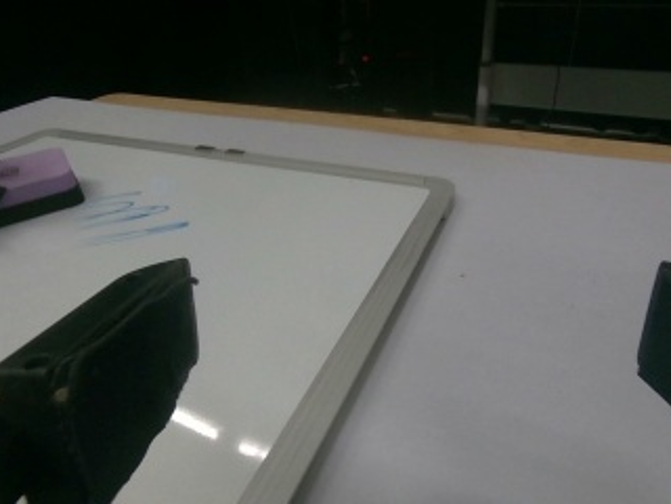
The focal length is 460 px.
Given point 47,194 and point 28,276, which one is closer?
point 28,276

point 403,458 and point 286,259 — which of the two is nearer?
point 403,458

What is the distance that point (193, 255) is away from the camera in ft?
0.949

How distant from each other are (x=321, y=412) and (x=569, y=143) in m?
0.392

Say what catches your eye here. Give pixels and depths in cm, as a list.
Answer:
- strokes [131,219]: 33.4 cm
- eraser [17,183]: 33.3 cm

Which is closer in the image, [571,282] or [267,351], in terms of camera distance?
[267,351]

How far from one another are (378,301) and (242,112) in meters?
0.444

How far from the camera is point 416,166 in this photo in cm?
38.0

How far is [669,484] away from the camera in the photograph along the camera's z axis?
0.501ft

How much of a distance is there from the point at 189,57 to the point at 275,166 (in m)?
1.516

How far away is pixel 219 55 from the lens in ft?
5.864

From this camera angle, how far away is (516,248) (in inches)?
10.80

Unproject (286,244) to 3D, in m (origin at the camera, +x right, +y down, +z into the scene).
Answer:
(-0.030, -0.005, 0.290)

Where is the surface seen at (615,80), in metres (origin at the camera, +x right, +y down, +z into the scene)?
(0.926, -0.566, 1.431)

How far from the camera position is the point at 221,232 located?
1.015ft

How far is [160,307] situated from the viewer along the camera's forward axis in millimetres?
78

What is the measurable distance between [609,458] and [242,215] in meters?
0.254

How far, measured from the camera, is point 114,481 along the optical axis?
0.067m
